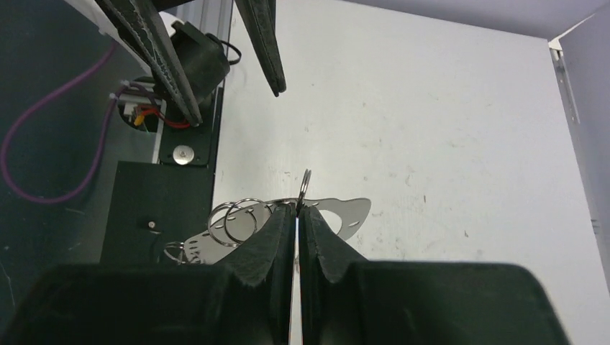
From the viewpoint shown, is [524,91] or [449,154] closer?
[449,154]

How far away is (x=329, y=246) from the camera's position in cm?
9.2

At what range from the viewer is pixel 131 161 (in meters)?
0.443

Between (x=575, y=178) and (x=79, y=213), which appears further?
(x=575, y=178)

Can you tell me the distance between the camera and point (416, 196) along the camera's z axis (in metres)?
0.528

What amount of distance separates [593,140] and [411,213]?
1.513ft

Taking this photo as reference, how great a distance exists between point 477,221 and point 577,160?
11.91 inches

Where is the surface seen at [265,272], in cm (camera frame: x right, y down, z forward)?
(-0.8, 2.3, 7.0)

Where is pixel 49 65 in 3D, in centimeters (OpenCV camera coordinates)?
(-37.6, -15.8, 45.9)

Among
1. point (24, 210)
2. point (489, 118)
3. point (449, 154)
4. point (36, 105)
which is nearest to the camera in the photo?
point (24, 210)

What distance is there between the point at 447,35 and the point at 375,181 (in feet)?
1.235

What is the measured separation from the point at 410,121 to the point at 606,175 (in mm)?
420

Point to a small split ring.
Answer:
(306, 188)

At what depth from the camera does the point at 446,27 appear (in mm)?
655

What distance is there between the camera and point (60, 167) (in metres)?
0.422

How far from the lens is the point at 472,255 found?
0.521 m

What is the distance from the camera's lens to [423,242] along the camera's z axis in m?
0.507

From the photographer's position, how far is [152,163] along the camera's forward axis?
0.447m
